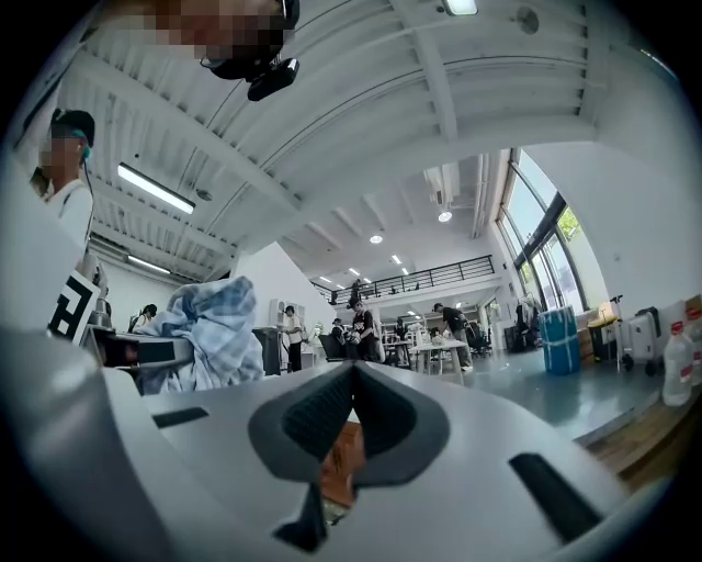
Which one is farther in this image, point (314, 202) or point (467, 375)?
point (467, 375)

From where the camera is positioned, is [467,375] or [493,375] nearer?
[493,375]

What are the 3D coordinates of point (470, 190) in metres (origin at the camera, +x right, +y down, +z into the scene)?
(4.014, -3.178, 4.710)

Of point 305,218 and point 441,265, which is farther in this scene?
point 441,265

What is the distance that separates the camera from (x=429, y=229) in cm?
679.0

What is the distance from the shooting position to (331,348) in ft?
7.815

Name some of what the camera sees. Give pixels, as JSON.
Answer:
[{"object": "cloth", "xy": [215, 329]}]

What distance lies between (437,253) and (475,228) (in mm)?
1870

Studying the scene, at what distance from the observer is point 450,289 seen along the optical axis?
6034 mm

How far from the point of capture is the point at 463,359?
10.557ft

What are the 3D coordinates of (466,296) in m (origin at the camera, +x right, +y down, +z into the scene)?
(4.615, 0.665, 6.124)

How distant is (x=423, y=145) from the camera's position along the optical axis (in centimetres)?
130.4

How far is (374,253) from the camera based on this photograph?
7762 mm

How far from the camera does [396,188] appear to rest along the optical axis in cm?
525.7

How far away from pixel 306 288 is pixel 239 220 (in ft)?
10.638

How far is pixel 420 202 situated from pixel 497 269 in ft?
13.078

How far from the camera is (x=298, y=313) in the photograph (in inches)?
182.14

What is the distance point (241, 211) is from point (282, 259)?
8.329ft
